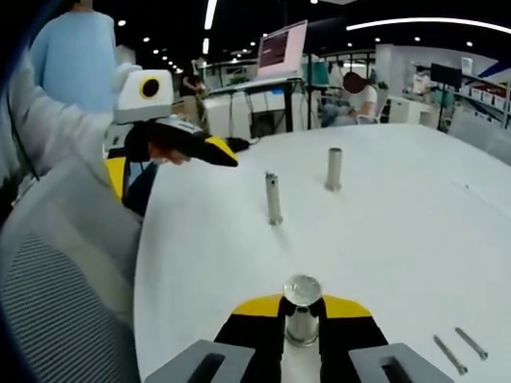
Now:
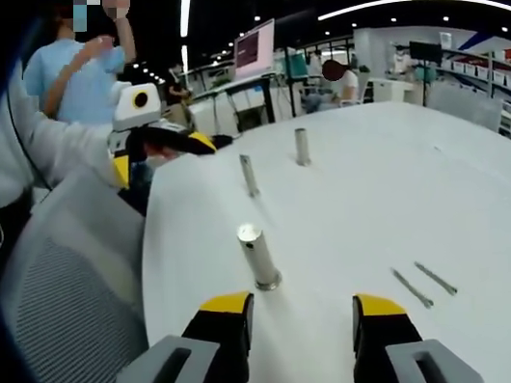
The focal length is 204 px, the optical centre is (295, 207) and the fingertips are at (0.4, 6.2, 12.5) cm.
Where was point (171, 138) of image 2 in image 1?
[182, 140]
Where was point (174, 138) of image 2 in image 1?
[186, 140]
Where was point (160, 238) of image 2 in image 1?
[159, 252]
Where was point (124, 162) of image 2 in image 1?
[120, 164]
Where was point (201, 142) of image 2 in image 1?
[220, 150]
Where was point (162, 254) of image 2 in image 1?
[160, 270]
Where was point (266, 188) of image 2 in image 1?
[289, 213]
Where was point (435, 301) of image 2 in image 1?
[469, 368]
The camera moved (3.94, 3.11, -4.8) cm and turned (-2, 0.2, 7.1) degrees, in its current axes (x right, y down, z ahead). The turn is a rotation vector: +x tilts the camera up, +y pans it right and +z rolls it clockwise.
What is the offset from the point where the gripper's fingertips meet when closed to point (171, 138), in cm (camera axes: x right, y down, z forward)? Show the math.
In image 1: (182, 140)
Lens distortion: too large to triangulate
Depth ≈ 23.6 cm
Right of the camera ≈ -17.5 cm
Down from the camera ≈ -9.6 cm
Offset = (right, down, depth) - fingertips = (-17.5, -9.6, 23.6) - (0.4, 6.2, 12.5) = (-17.9, -15.8, 11.1) cm
Between the fingers? no
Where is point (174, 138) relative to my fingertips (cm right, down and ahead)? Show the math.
In image 1: (186, 140)
Lens distortion: too large to triangulate
Depth ≈ 23.6 cm
Right of the camera ≈ -16.9 cm
Down from the camera ≈ -9.6 cm
Offset = (right, down, depth) - fingertips = (-16.9, -9.6, 23.6) - (0.4, 6.2, 12.5) = (-17.3, -15.8, 11.1) cm
Between the fingers? no
